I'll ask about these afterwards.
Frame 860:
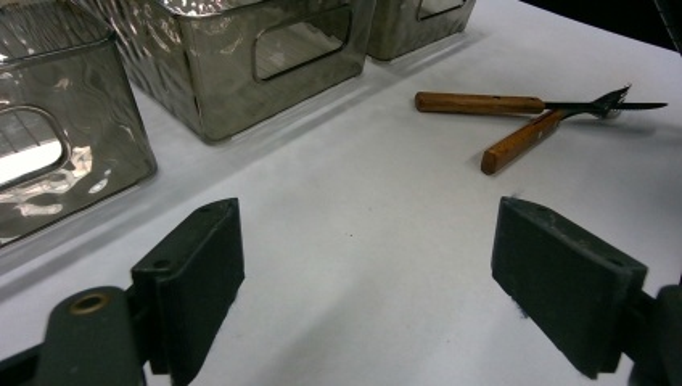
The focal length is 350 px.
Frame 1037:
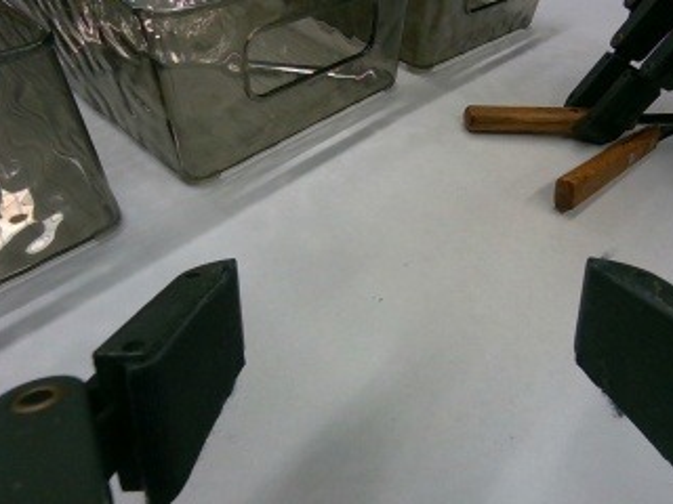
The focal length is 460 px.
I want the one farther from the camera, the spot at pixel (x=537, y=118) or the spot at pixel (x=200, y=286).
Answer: That's the spot at pixel (x=537, y=118).
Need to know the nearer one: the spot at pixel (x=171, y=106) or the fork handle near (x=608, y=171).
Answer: It's the spot at pixel (x=171, y=106).
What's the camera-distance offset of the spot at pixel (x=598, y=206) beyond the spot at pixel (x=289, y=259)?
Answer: 2.9 centimeters.
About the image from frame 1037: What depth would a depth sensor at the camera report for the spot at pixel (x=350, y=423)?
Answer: It's 14.4 centimeters away.
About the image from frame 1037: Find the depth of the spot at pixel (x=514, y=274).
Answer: 18.6 centimeters or so.
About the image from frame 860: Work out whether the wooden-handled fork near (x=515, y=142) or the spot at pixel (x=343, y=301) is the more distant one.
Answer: The more distant is the wooden-handled fork near (x=515, y=142).
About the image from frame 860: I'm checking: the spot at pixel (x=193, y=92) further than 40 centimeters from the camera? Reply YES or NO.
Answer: NO.
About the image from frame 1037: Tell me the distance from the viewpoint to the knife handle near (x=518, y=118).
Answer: About 24.7 centimeters from the camera.
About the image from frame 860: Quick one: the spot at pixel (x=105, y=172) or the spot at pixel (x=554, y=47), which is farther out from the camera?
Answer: The spot at pixel (x=554, y=47), it's more distant.
